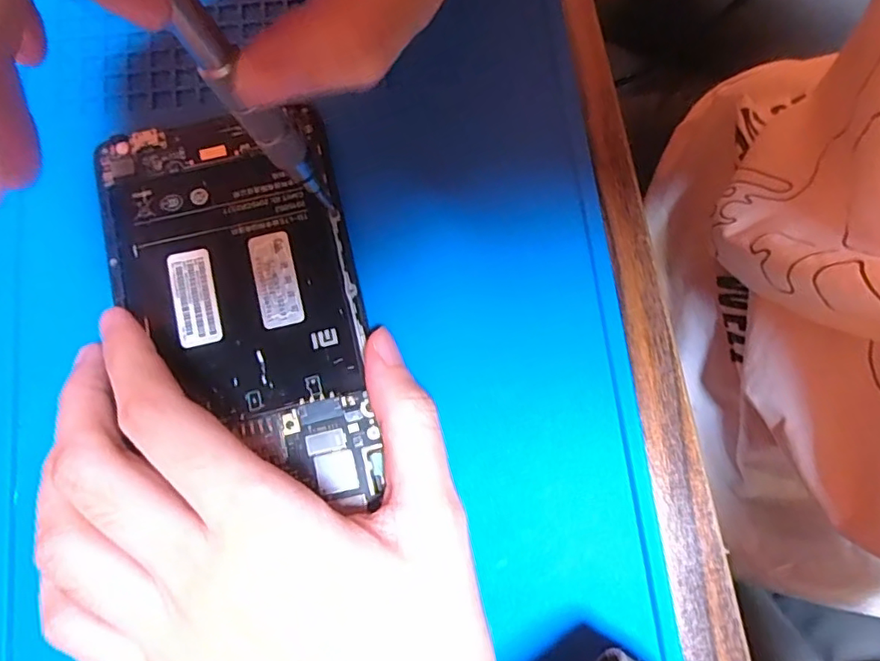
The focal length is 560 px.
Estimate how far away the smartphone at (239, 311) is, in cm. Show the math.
Edge pixels: (226, 115), (282, 469)
Physical span parallel to the image plane ≈ 11.0 cm
Span in pixels = √((282 - 226)² + (469 - 115)²) = 358 px
Distance from the camera = focal length × physical span / span in pixels = 560 × 11.0 / 358 = 17.2 cm
